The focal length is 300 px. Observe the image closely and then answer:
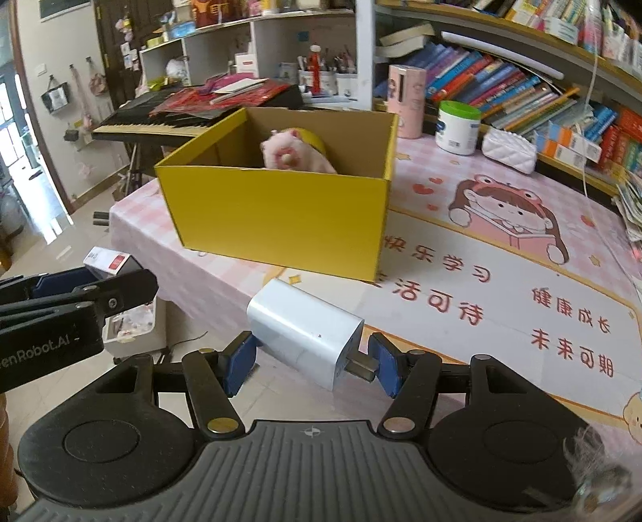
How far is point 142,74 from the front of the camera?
152.4 centimetres

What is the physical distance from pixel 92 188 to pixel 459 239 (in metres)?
2.83

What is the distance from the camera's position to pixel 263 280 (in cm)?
32.2

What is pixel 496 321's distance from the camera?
26.6cm

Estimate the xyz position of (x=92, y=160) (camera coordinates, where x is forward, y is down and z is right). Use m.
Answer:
(1.987, -0.927, -1.900)

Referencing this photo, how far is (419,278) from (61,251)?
238.0 cm

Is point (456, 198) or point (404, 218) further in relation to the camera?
point (456, 198)

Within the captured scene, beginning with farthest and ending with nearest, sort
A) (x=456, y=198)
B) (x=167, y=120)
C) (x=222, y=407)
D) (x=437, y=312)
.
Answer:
(x=167, y=120)
(x=456, y=198)
(x=437, y=312)
(x=222, y=407)

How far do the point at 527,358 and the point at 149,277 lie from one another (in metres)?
0.33

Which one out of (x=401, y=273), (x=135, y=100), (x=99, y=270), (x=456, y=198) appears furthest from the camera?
(x=135, y=100)

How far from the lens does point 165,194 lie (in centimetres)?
30.7

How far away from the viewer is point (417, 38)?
53.9 centimetres

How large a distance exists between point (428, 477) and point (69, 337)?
114 millimetres

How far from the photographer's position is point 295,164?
350mm

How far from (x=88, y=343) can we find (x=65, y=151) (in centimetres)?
274.6

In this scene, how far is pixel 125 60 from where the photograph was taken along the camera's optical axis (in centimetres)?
150.4

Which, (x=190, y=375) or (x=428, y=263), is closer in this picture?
(x=190, y=375)

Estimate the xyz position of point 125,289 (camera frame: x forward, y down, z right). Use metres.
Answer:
(0.135, 0.012, -0.096)

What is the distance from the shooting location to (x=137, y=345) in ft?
3.32

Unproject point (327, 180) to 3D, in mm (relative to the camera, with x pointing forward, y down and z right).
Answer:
(240, -71, 14)

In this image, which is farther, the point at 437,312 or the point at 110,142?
the point at 110,142

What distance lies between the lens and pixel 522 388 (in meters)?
0.06

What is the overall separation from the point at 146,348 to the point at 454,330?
112.9 centimetres
